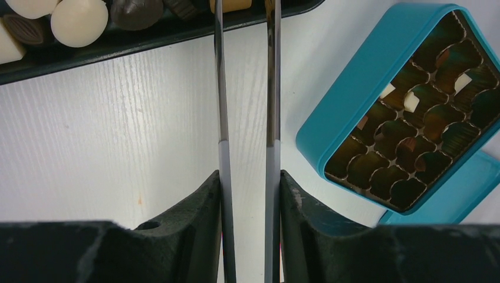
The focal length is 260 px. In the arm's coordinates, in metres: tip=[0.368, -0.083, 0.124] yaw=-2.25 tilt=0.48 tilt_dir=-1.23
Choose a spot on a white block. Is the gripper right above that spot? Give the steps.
White block: at (13, 51)
Going straight down, the gripper lands at: (220, 109)
Offset right in the picture ~ -0.138 m
Offset up in the picture ~ 0.062 m
Picture right, in the arm's axes = (cos(yaw), sin(yaw)) = (cos(-2.25), sin(-2.25)) = (-0.628, -0.778)
Picture up, in the arm's axes = (-sin(yaw), cos(yaw)) = (0.778, -0.628)
Move = offset right * picture right + offset up * picture up = -0.138 * (-0.628, -0.778) + 0.062 * (0.778, -0.628) = (0.135, 0.068) m
Goal = tip + move = (0.368, -0.083) + (0.135, 0.068) = (0.503, -0.015) m
Distance to move = sqrt(0.135**2 + 0.068**2) = 0.151 m
Lined up (within 0.02 m)? 0.151 >= 0.02, so no
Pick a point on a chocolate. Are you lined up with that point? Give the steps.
Chocolate: at (136, 14)
Going straight down, the gripper lands at: (220, 109)
Offset right in the picture ~ -0.057 m
Offset up in the picture ~ 0.084 m
Picture right, in the arm's axes = (cos(yaw), sin(yaw)) = (cos(-2.25), sin(-2.25)) = (-0.628, -0.778)
Picture up, in the arm's axes = (-sin(yaw), cos(yaw)) = (0.778, -0.628)
Move = offset right * picture right + offset up * picture up = -0.057 * (-0.628, -0.778) + 0.084 * (0.778, -0.628) = (0.101, -0.008) m
Goal = tip + move = (0.368, -0.083) + (0.101, -0.008) = (0.469, -0.091) m
Distance to move = sqrt(0.101**2 + (-0.008)**2) = 0.101 m
Lined up (within 0.02 m)? 0.101 >= 0.02, so no
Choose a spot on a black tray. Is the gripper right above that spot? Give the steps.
Black tray: at (54, 58)
Going straight down, the gripper lands at: (220, 109)
Offset right in the picture ~ -0.116 m
Offset up in the picture ~ 0.057 m
Picture right, in the arm's axes = (cos(yaw), sin(yaw)) = (cos(-2.25), sin(-2.25)) = (-0.628, -0.778)
Picture up, in the arm's axes = (-sin(yaw), cos(yaw)) = (0.778, -0.628)
Move = offset right * picture right + offset up * picture up = -0.116 * (-0.628, -0.778) + 0.057 * (0.778, -0.628) = (0.117, 0.054) m
Goal = tip + move = (0.368, -0.083) + (0.117, 0.054) = (0.485, -0.029) m
Distance to move = sqrt(0.117**2 + 0.054**2) = 0.129 m
Lined up (within 0.02 m)? 0.129 >= 0.02, so no
